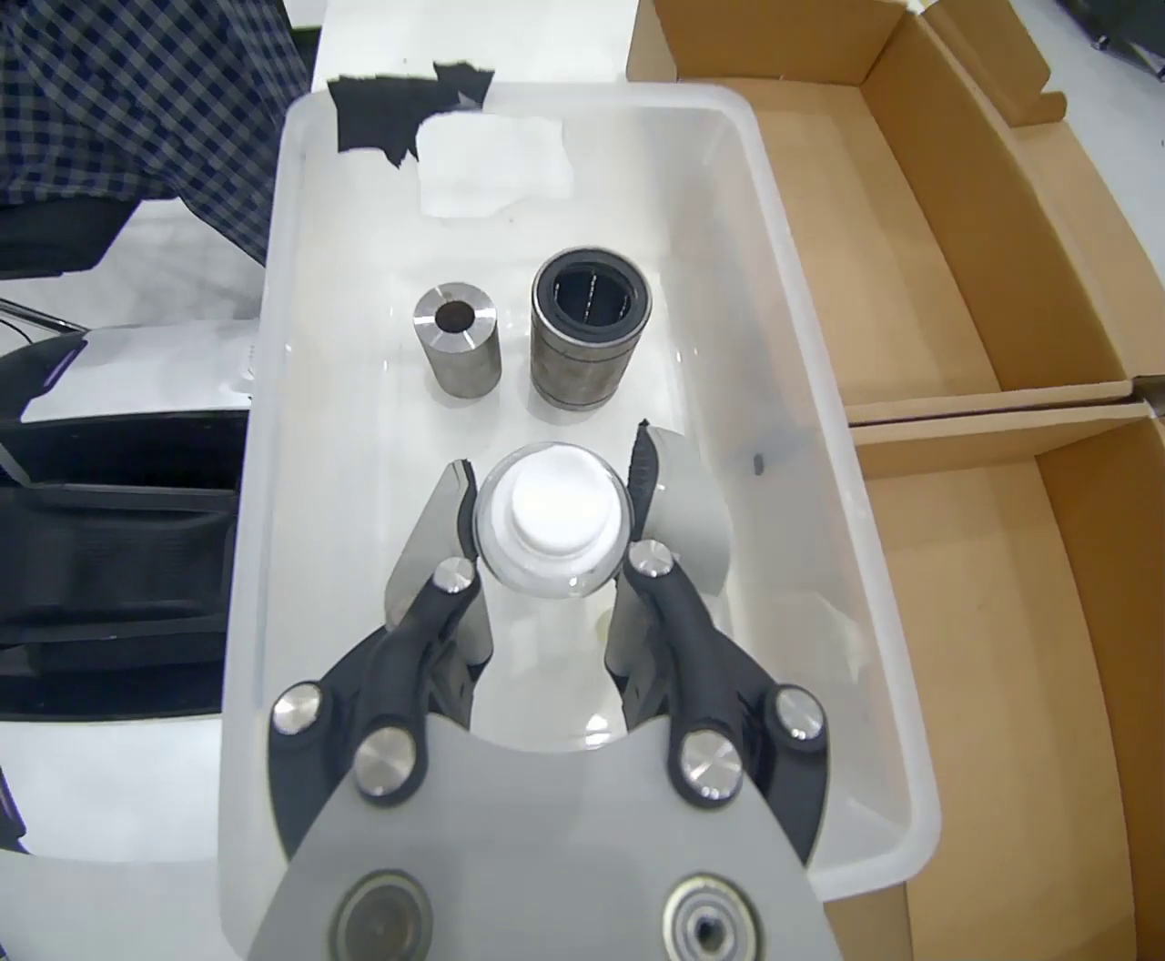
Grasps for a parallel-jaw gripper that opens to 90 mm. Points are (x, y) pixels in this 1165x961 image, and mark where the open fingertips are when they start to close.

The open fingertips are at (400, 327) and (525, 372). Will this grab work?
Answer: No

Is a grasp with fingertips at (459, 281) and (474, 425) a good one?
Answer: Yes

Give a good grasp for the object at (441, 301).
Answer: [[454, 422], [495, 288]]

